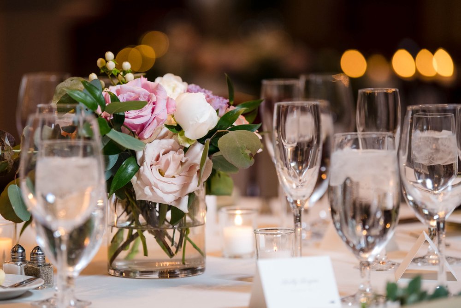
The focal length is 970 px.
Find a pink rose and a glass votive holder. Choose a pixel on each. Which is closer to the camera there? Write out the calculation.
Pink rose: at (168, 172), depth ~ 119.7 cm
Glass votive holder: at (237, 231), depth ~ 141.0 cm
Depths: 119.7 < 141.0
Closer to the camera: pink rose
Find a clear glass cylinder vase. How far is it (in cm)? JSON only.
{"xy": [156, 238], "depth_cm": 125.1}
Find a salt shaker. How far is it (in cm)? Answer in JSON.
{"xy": [39, 268], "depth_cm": 118.0}
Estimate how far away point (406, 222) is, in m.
1.623
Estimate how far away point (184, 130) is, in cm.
121.2
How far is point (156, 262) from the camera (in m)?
1.255
